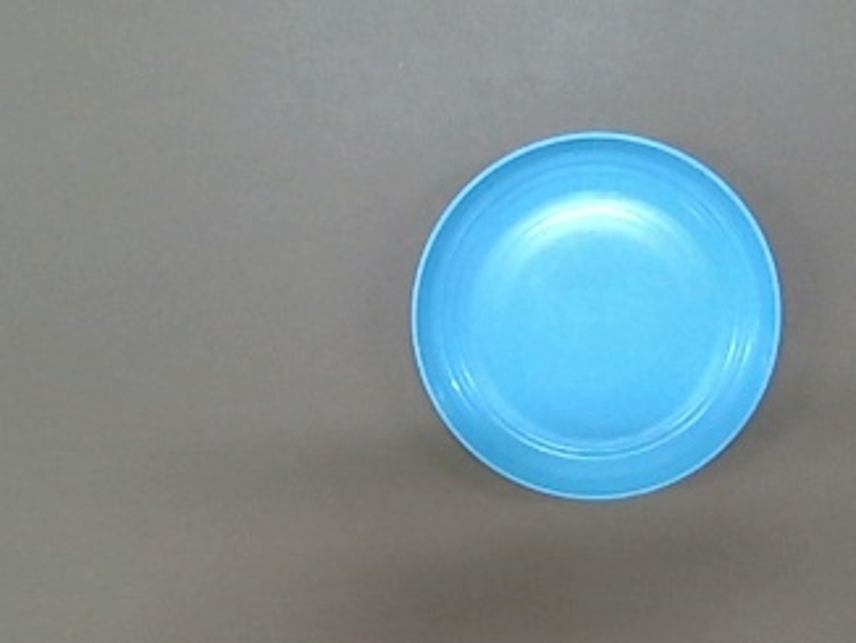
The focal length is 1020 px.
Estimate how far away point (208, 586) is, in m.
0.606
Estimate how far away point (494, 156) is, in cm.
55.2
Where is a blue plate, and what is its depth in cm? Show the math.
Pixel: (597, 297)
Endpoints: (413, 316), (778, 316)
Size in pixels = 778 - 413 = 365 px
Real size ≈ 19.6 cm
Distance from the camera = focal length · real size / size in pixels = 1020 · 19.6 / 365 = 54.8 cm
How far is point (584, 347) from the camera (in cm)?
56.7
